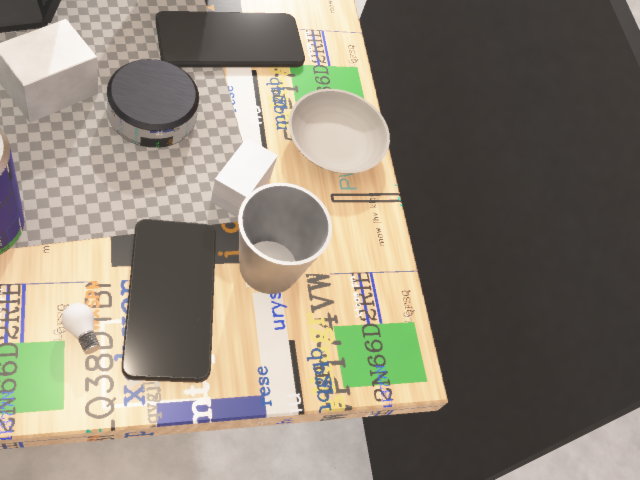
Straight-line distance, the bowl at (339, 131) to the can at (152, 103)? Use inches.
Answer: They're about 7.5 inches apart.
What distance is the cup at (280, 235) from the camera at? Use inches.
Answer: 26.7 inches from the camera.
Estimate the true distance between the spot at (377, 211) and the phone at (170, 302). Use inches.
Answer: Around 8.9 inches, point to point.
By how much does the camera's distance to the bowl at (339, 131) exceed its distance to the phone at (170, 302)? Use inches.
Answer: Roughly 5.5 inches.
Tell me the distance from the viewpoint to the can at (152, 103). Use inches.
Answer: Roughly 27.2 inches.
What's the camera depth reading for the spot at (509, 27)? Use inches.
Answer: The depth is 36.9 inches.
Which one's further back, the spot at (191, 335) or the spot at (377, 211)?
Answer: The spot at (377, 211) is the farther one.
